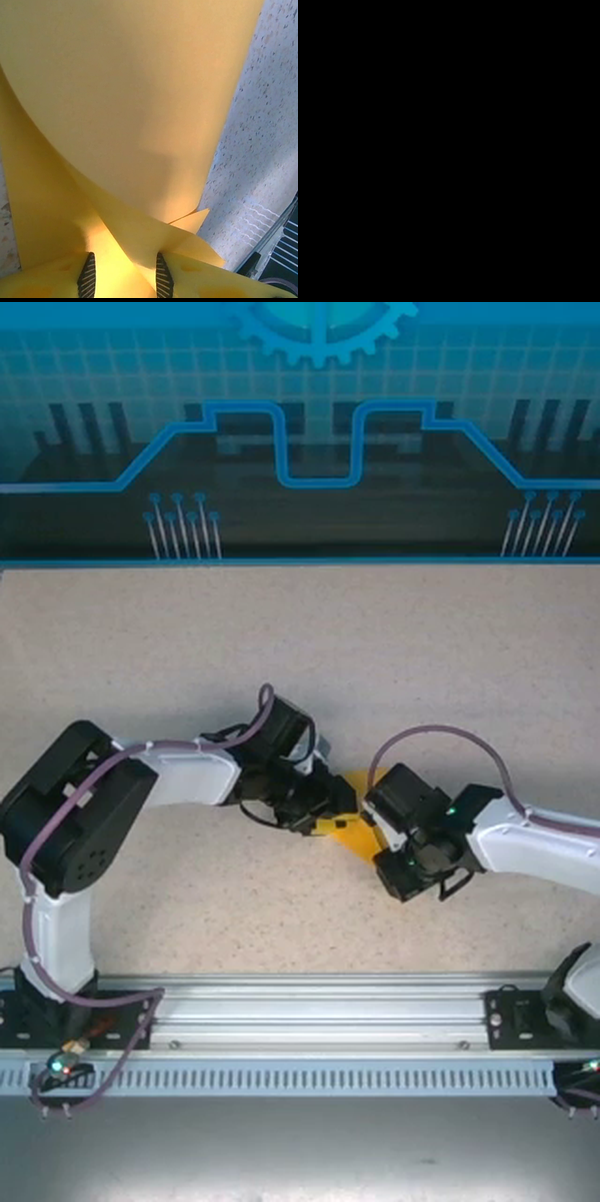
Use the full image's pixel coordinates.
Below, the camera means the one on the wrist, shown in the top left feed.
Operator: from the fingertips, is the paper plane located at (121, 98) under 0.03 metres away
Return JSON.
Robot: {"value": false}
